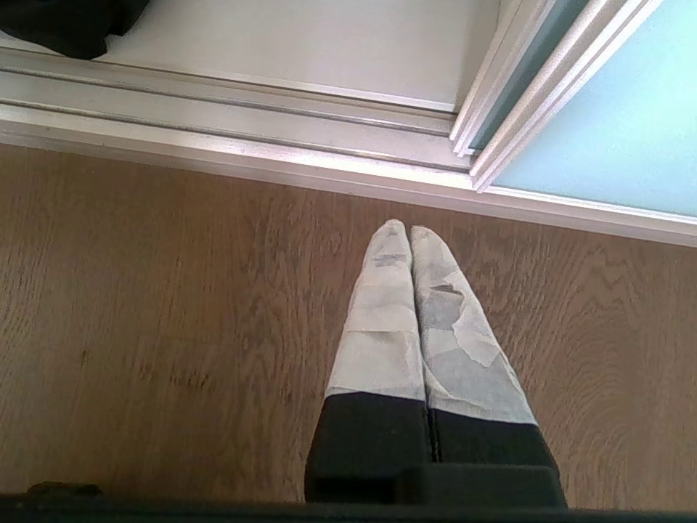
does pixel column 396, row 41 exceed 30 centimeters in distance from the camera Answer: yes
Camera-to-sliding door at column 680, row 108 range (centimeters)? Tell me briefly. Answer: 29.6 centimeters, roughly.
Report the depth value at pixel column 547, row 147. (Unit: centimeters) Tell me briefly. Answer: Approximately 37.9 centimeters.
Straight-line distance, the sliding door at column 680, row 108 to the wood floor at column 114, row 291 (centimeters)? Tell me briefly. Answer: Straight line: 58.9 centimeters.
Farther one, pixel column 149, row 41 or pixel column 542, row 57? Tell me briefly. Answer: Pixel column 149, row 41, it's more distant.
